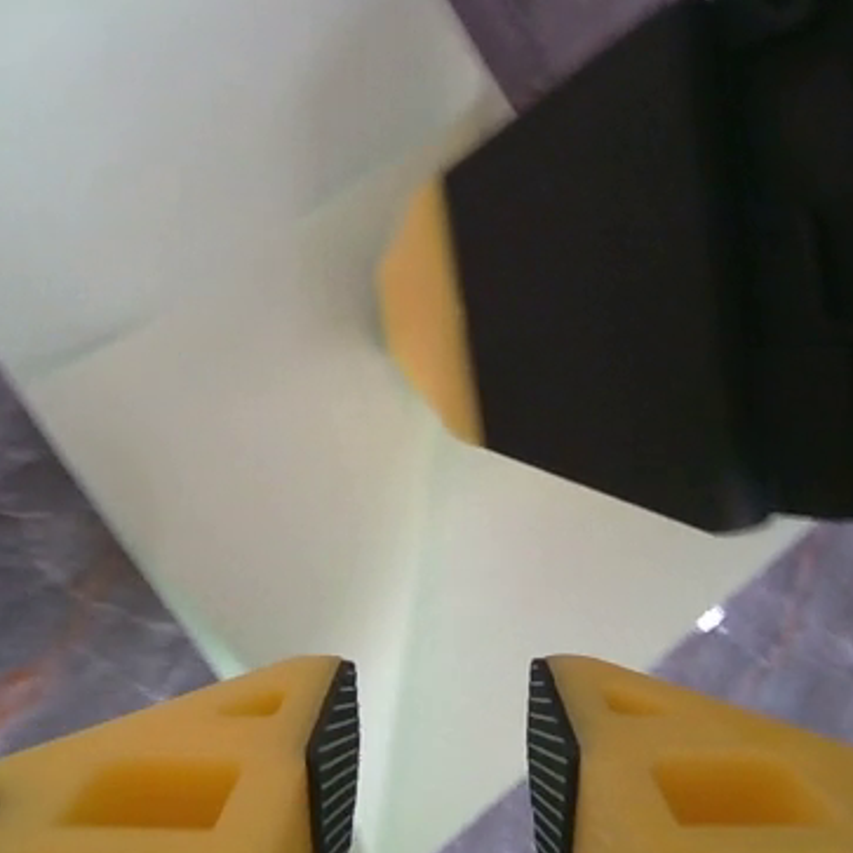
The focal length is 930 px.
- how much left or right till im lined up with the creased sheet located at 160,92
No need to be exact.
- left: 2 inches
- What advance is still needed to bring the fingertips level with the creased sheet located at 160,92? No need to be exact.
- 3 inches
